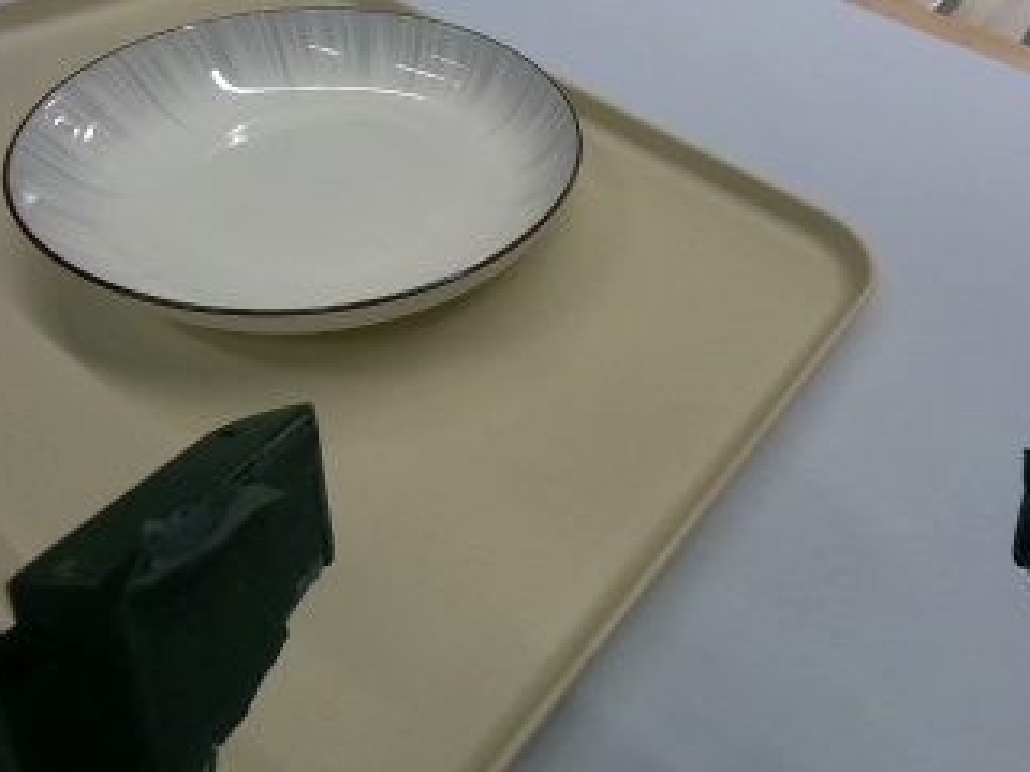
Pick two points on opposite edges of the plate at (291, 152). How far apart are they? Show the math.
Actual span ~ 17.6 cm
Edges: (8, 162), (577, 162)
Apparent span = 577 - 8 = 569 px
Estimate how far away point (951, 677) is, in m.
0.18
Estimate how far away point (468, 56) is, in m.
0.29
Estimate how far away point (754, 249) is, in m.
0.27
